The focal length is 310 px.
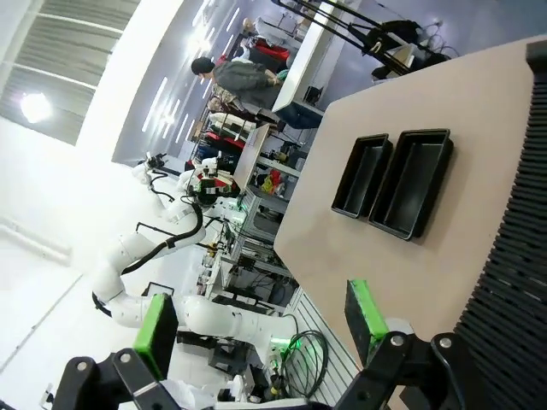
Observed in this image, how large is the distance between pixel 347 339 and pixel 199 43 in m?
6.349

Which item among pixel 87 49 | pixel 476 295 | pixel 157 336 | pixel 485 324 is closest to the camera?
pixel 157 336

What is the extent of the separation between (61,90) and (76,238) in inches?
82.52

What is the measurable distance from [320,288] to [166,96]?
17.593 feet

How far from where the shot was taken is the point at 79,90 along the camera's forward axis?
3.360 m

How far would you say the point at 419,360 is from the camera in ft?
0.292

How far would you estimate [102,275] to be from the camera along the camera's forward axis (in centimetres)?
84.8

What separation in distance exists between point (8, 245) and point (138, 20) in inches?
145.06

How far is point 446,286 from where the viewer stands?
0.368m

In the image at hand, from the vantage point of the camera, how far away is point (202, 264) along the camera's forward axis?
274.9 centimetres

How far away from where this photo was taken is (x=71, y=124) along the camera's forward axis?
3.445m

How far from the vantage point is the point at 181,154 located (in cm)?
710.8

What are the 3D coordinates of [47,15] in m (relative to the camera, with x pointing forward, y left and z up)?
(2.869, 3.231, 2.784)

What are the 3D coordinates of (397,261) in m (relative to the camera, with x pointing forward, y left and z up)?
(0.489, -0.206, -0.084)

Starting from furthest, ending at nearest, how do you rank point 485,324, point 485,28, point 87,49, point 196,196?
point 87,49 → point 485,28 → point 196,196 → point 485,324

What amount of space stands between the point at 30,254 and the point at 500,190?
4.956 m

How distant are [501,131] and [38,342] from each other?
12.192ft

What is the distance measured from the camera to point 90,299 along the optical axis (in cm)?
349.9

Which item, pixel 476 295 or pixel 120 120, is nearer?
pixel 476 295

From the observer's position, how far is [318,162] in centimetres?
100.9

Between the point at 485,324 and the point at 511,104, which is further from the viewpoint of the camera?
the point at 511,104

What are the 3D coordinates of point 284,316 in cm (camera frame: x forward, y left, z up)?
(111.3, -3.3, -39.0)

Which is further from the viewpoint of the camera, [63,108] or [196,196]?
[63,108]
